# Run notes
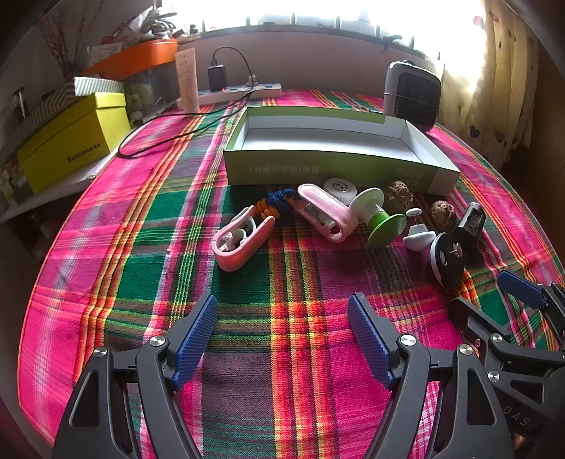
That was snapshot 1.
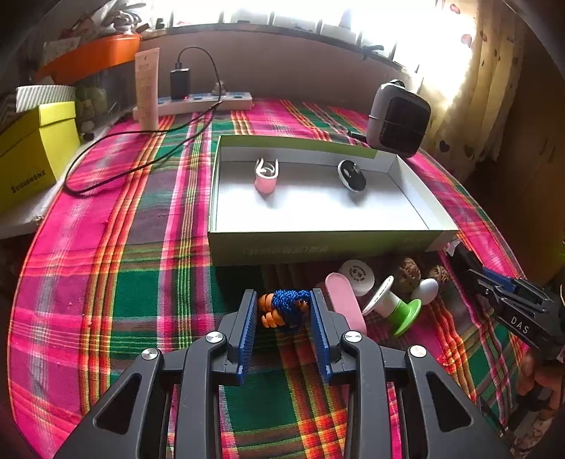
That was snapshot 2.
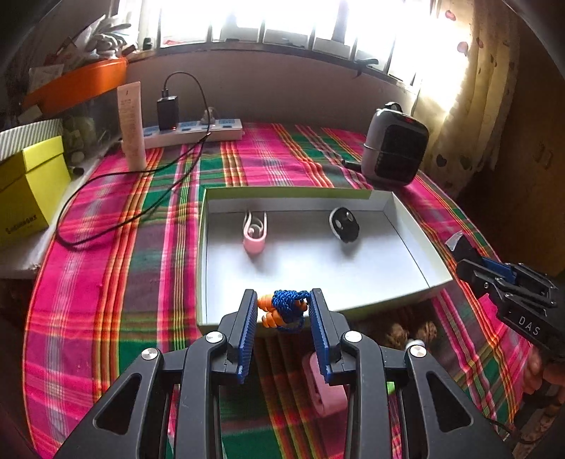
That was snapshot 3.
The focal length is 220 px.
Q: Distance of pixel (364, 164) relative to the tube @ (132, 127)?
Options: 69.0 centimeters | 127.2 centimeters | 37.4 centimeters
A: 37.4 centimeters
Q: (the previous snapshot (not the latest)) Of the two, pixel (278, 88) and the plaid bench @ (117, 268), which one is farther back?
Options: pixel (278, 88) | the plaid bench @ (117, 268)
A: pixel (278, 88)
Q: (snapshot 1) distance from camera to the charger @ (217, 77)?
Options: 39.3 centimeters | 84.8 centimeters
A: 39.3 centimeters
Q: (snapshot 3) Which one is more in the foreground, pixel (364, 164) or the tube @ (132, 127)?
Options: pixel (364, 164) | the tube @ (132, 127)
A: the tube @ (132, 127)
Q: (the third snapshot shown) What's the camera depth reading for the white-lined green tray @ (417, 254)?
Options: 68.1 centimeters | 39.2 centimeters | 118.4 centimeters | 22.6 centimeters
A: 22.6 centimeters
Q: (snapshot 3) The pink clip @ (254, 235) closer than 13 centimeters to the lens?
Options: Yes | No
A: No
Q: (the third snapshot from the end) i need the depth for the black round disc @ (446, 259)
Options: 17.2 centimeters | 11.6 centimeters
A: 11.6 centimeters
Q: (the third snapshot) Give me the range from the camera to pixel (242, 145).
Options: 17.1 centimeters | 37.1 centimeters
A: 37.1 centimeters
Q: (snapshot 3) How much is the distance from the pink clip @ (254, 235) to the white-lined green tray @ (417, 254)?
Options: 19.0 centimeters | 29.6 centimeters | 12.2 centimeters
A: 19.0 centimeters
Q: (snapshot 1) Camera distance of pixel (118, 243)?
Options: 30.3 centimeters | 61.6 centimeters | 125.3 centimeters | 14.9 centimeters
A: 14.9 centimeters
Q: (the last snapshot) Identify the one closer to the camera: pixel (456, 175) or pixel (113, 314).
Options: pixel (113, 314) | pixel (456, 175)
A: pixel (113, 314)
